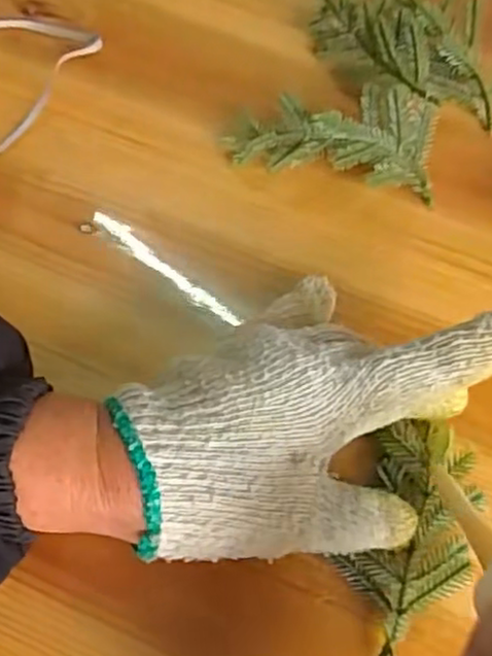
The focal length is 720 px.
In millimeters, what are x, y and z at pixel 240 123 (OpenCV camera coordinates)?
(-4, -116, 439)

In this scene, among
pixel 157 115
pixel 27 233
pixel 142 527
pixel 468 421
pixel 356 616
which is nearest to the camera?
pixel 142 527

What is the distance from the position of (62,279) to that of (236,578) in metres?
0.182

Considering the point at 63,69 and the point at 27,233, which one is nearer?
the point at 27,233

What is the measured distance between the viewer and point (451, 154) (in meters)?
0.452

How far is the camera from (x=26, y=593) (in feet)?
0.958

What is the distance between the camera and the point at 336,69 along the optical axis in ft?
1.613

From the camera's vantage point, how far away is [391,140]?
42.6cm

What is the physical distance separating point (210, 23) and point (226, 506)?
0.365 metres

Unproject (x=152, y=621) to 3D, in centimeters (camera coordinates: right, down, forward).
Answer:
(-3.9, 12.4, 29.1)

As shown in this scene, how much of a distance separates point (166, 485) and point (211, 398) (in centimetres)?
4.0

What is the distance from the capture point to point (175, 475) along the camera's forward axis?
25.5 centimetres

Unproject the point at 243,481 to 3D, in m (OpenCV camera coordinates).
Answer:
(-0.001, 0.057, 0.260)

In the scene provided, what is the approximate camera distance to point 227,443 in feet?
0.864

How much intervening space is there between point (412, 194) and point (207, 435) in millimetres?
228

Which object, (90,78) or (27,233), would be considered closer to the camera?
(27,233)

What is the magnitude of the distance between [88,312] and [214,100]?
173 millimetres

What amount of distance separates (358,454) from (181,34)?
0.309 metres

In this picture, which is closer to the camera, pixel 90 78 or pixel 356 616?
pixel 356 616

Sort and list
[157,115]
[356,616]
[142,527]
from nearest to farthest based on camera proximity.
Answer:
1. [142,527]
2. [356,616]
3. [157,115]

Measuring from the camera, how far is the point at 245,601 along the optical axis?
0.977 ft

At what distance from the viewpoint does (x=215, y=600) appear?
0.975 feet

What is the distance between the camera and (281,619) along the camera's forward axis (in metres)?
0.294
